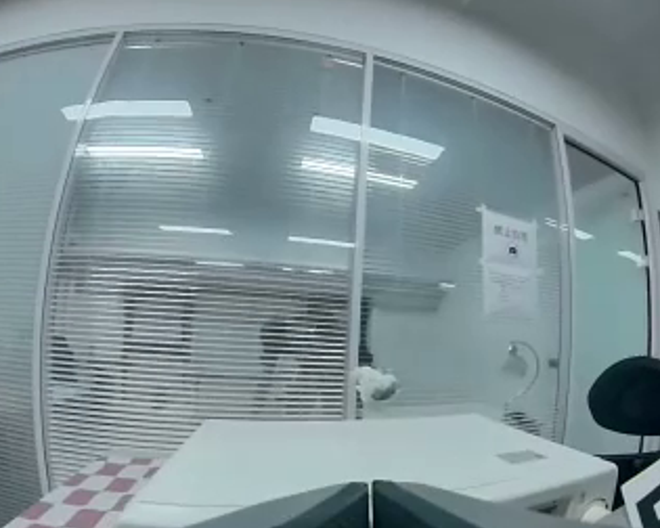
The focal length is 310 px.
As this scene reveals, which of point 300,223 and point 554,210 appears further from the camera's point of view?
point 554,210

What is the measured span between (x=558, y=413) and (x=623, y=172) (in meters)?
1.635

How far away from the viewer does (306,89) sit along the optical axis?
1230mm

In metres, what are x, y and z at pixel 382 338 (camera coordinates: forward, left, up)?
(1.062, -0.181, -0.257)

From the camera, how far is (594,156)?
1.522m

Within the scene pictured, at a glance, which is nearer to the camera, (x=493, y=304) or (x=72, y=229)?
(x=72, y=229)

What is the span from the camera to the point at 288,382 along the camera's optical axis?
38.79 inches

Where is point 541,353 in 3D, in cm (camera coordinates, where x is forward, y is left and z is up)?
(117.8, -93.6, -37.2)

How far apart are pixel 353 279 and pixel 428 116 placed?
80.9 cm

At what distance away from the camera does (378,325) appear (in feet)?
3.506

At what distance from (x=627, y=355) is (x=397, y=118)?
5.932 feet

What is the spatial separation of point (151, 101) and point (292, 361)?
1.112m

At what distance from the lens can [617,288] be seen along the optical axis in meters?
1.384

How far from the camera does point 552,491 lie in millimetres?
173

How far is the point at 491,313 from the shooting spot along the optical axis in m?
1.160

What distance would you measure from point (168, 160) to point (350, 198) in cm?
66.6

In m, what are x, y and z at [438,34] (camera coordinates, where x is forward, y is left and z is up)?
(1.432, -0.524, 1.202)

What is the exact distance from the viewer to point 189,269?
1014mm

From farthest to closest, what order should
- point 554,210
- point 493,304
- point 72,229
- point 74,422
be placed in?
point 554,210, point 493,304, point 72,229, point 74,422

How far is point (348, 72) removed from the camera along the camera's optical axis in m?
1.283

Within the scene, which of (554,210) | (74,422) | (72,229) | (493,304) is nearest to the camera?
(74,422)

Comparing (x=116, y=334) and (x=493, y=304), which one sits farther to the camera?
(x=493, y=304)

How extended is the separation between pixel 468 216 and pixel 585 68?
170.3 centimetres
